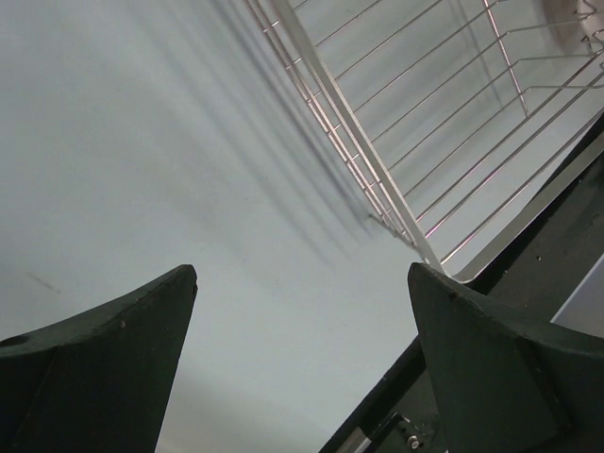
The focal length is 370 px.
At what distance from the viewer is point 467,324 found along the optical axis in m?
0.095

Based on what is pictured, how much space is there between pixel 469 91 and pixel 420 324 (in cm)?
32.2

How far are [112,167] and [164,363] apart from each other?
19.9cm

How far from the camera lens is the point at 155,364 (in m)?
0.110

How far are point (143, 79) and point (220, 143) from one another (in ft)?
0.228

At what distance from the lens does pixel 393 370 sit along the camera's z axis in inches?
16.20

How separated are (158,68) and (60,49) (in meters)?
0.060

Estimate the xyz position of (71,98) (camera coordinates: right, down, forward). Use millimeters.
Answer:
(-161, -90, 250)

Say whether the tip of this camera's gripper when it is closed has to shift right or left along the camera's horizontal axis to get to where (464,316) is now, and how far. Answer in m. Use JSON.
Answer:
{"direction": "right", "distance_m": 0.044}

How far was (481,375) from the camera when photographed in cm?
8.8

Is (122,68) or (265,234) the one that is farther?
(265,234)

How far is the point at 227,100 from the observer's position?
0.949 ft

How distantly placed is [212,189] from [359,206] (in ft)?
0.450

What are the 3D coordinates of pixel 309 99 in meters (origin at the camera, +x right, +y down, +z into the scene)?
(0.003, -0.111, 0.314)

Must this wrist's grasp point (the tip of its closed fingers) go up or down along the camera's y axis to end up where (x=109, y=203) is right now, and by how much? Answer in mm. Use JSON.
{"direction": "up", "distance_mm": 37}

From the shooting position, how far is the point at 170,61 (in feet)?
0.880

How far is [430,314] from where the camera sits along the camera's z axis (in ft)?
0.405

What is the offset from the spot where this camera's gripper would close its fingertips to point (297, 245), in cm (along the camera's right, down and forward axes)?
(-0.5, -0.3, 18.7)

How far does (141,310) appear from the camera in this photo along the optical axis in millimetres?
101

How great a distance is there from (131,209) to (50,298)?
0.087 m

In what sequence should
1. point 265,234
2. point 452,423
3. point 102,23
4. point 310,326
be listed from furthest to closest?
point 310,326
point 265,234
point 102,23
point 452,423

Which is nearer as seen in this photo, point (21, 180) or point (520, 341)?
point (520, 341)

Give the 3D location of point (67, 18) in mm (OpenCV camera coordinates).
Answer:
(-157, -139, 241)

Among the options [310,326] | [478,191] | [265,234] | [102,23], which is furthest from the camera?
[478,191]

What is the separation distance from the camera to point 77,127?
25.5cm

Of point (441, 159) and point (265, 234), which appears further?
point (441, 159)

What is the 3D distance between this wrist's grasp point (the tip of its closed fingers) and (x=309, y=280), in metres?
0.200
